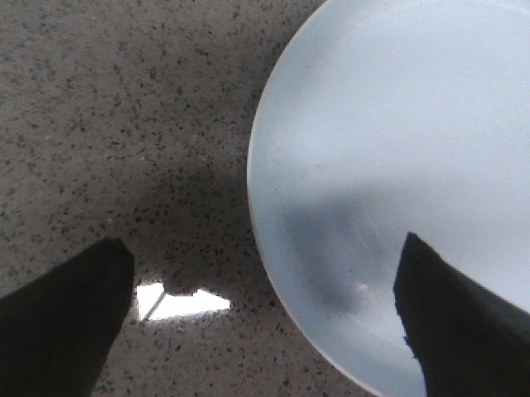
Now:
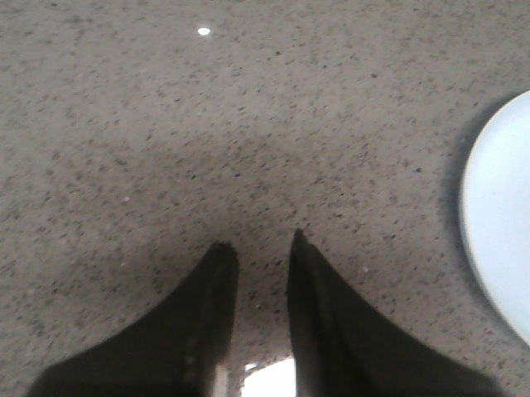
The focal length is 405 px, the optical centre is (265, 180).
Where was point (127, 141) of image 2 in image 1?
[210, 23]
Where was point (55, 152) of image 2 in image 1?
[121, 43]
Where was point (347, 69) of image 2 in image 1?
out of view
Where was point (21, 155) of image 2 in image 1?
[79, 48]
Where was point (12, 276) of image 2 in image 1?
[86, 201]
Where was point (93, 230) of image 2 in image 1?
[178, 143]
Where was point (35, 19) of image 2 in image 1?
out of view
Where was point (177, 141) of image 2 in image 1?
[275, 22]
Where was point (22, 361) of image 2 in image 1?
hidden
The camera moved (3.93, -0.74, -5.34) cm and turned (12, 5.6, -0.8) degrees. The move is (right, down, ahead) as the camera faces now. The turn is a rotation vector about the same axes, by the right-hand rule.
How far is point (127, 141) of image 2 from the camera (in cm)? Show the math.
Match in image 1: (210, 23)
Lens distortion: small
With the camera's turn undone = (210, 23) rotated by (-12, -5.6, 0.8) degrees = (175, 112)
Parallax in x = 175 − 127 = 48 px
Pixels from centre = 175 − 265 = -90 px
Depth = (focal length × move right − pixels from centre × move ahead) / parallax = (405 × 3.93 − (-90) × (-5.34)) / 48 = (1591.65 − 480.6) / 48 = 1111.05 / 48 = 23.1 cm
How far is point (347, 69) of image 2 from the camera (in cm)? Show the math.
Match in image 1: out of view, so can't triangulate
Depth ≈ 26.6 cm
